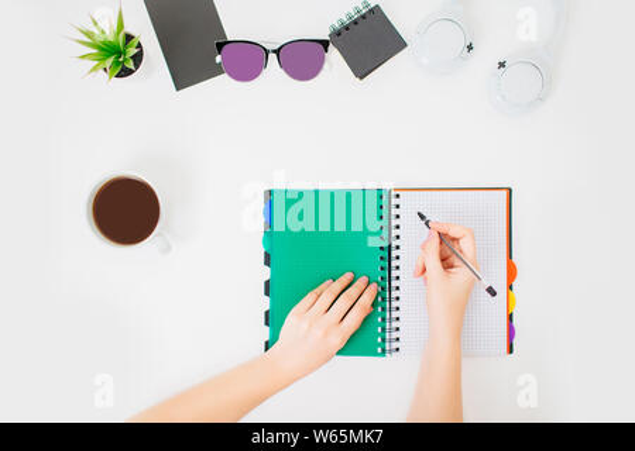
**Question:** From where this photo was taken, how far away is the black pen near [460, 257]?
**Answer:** 29.9 in.

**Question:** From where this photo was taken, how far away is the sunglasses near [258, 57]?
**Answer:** 30.9 in.

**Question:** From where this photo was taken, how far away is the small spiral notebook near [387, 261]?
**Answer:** 31.4 in.

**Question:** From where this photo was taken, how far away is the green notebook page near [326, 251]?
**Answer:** 31.5 in.

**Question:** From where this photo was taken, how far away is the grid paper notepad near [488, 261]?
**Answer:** 31.1 in.

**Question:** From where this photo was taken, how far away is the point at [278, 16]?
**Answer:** 31.5 in.

